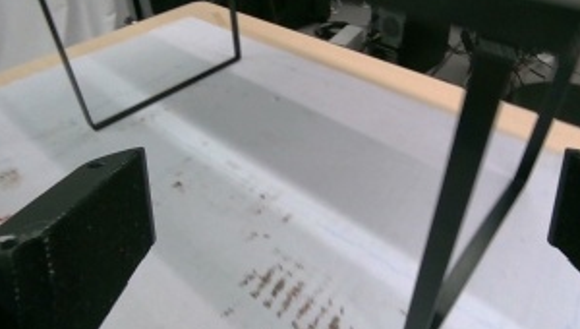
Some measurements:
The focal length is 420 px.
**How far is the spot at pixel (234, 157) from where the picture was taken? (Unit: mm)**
393

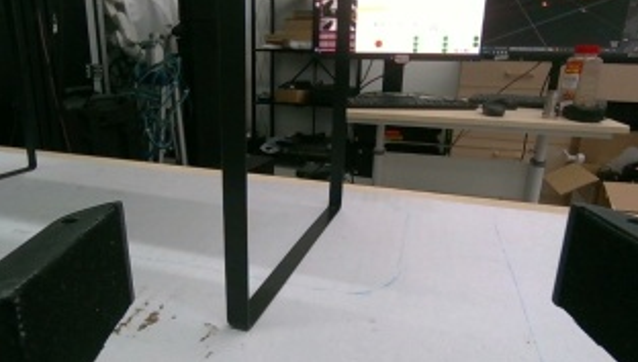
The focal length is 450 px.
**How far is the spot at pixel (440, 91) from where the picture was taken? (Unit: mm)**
2818

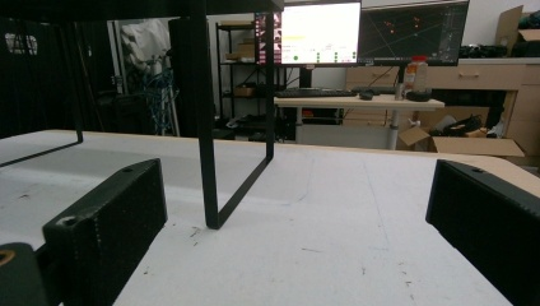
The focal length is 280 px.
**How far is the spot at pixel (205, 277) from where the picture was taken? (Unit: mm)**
186

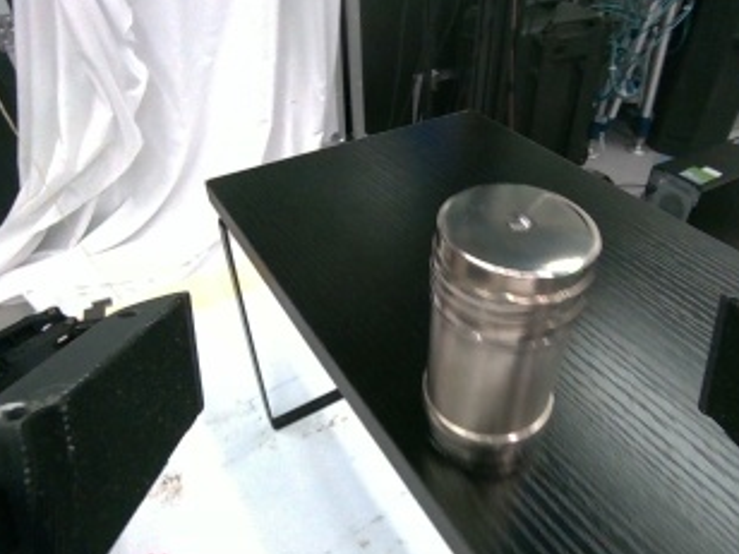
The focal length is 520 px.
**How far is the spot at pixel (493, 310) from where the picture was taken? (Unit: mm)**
121

